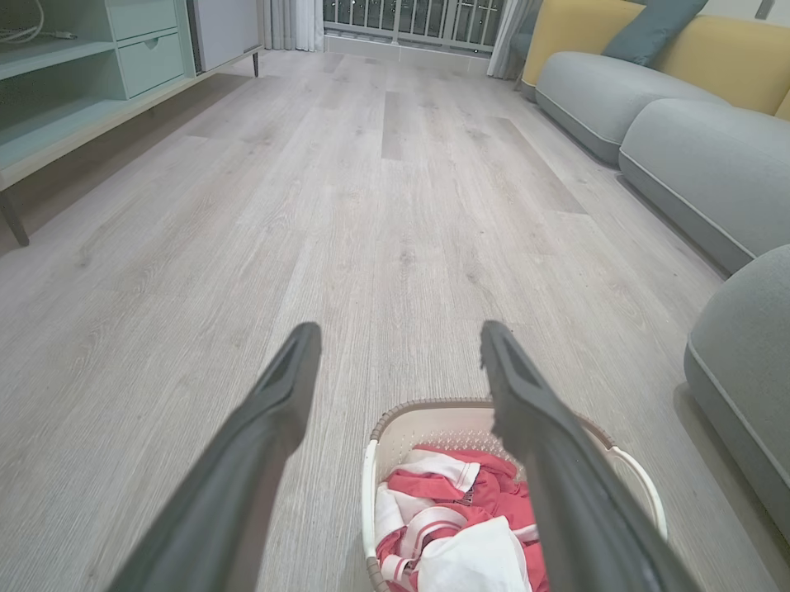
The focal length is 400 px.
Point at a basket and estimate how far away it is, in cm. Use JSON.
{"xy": [446, 423], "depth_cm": 51.7}
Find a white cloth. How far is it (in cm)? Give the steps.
Location: (471, 564)
Endpoints: (421, 555), (523, 555)
Size in the image = 523 - 421 = 102 px
Physical size ≈ 10.5 cm
Depth = focal length * physical size / size in the image = 400 * 10.5 / 102 = 41.2 cm
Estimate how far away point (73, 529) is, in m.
0.47
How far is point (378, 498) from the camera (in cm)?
47.8
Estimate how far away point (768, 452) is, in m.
0.54
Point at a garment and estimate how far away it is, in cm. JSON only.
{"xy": [450, 490], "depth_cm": 47.9}
